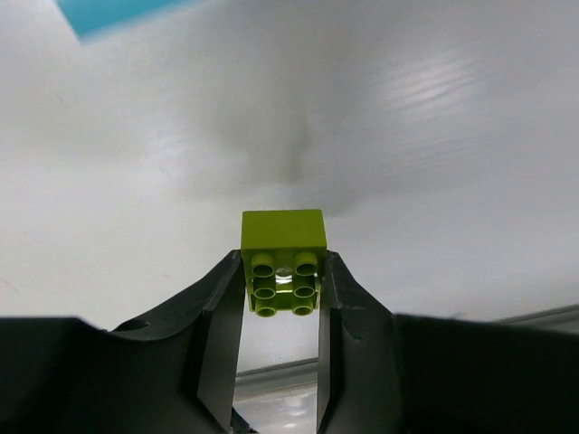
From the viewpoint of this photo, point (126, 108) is 15.5 cm away.
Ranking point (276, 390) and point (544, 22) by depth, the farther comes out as point (276, 390).
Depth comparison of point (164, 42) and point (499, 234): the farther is point (499, 234).
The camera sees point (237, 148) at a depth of 17.2 cm.
